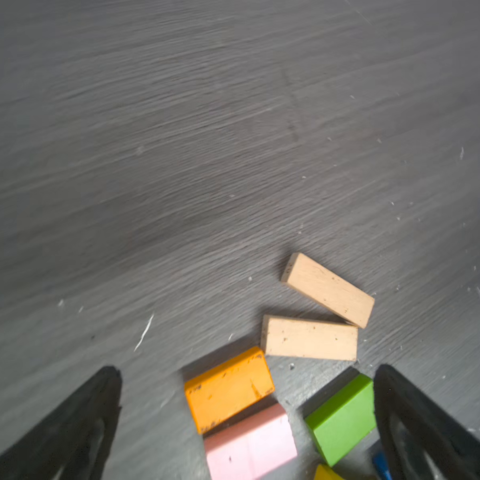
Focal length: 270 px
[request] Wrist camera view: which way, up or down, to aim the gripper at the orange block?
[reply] Down, in the camera frame.
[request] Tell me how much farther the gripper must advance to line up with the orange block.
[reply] The orange block: 5.7 cm.
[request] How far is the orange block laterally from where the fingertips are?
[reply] Maybe 0.8 cm to the left.
